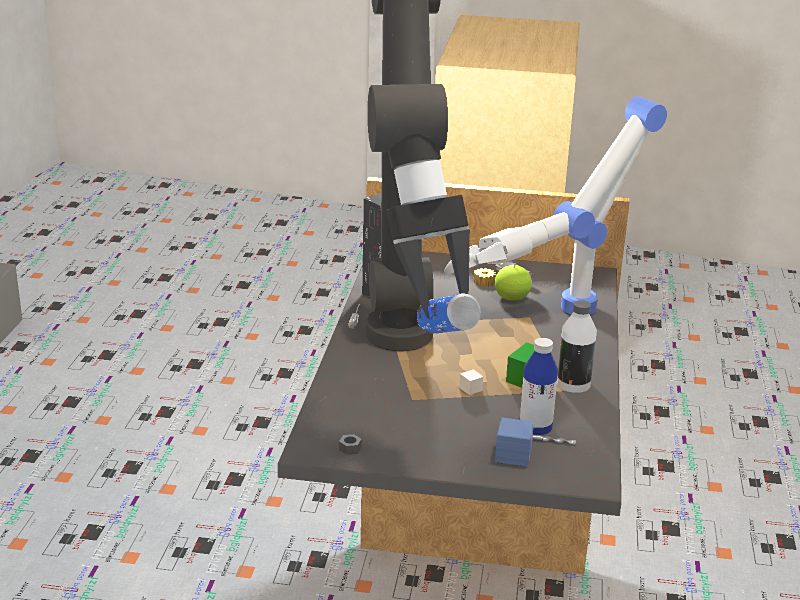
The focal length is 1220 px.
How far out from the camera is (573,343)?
2.12m

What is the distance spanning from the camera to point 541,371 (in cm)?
198.3

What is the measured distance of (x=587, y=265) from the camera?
238.8 cm

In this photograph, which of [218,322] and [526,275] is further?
[218,322]

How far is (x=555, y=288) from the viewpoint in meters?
2.54

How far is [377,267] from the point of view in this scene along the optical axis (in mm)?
2241

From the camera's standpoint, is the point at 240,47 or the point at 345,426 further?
the point at 240,47

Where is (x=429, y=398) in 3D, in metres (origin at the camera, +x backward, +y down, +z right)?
(-2.130, 0.172, 0.052)

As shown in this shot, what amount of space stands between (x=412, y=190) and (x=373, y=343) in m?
0.56

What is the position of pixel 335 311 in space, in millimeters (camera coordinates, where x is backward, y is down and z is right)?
(-4247, 40, -225)

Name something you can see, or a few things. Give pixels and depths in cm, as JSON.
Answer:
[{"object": "can", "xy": [450, 314], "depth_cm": 175.9}, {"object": "cube", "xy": [514, 442], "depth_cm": 193.4}]

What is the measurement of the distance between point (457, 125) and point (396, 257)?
45.42 inches

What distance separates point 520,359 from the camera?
2156mm

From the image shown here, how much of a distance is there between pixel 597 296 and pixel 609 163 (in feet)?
0.93

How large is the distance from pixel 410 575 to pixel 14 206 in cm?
278.5

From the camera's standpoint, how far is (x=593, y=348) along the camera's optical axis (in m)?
2.14

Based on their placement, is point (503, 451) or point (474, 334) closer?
point (503, 451)

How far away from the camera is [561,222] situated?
2285 mm
